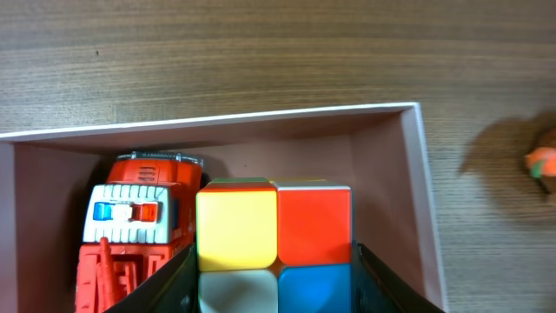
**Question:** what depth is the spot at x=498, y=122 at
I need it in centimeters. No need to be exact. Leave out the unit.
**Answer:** 23

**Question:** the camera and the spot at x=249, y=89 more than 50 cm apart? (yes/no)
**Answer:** no

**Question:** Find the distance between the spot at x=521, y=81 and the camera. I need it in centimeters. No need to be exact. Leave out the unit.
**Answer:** 24

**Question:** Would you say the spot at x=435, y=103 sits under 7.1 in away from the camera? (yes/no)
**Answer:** no

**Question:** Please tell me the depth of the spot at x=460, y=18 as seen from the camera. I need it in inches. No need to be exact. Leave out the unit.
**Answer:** 9

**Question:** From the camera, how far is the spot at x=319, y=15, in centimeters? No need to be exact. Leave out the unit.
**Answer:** 23

